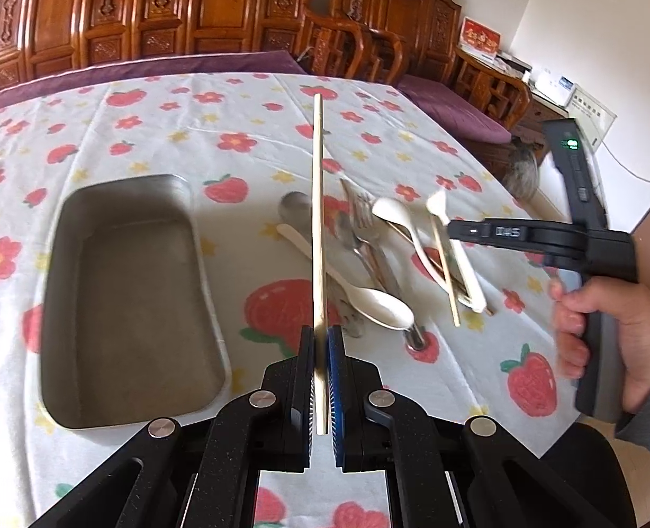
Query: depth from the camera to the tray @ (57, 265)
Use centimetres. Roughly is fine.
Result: 19cm
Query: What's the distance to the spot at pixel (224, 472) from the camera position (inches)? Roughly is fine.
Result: 2in
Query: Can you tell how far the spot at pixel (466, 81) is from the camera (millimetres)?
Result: 1317mm
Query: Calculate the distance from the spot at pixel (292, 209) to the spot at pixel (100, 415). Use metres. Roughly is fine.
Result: 0.26m
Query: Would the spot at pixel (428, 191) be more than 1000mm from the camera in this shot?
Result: No
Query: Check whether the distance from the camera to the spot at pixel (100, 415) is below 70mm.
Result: No
